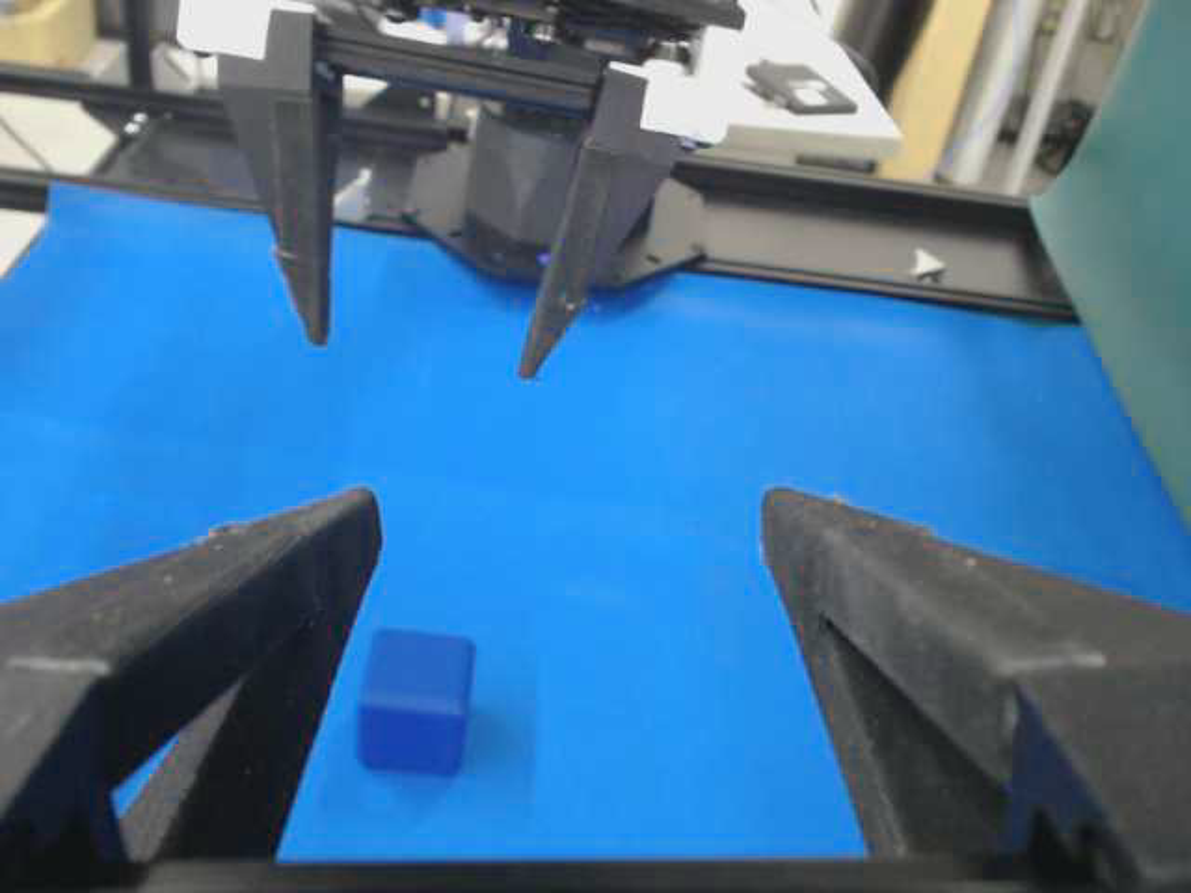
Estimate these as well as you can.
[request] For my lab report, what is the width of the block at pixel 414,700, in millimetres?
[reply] 38 mm
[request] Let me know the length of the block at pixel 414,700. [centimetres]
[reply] 5.5 cm
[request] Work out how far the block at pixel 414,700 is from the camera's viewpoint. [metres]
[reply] 0.426 m
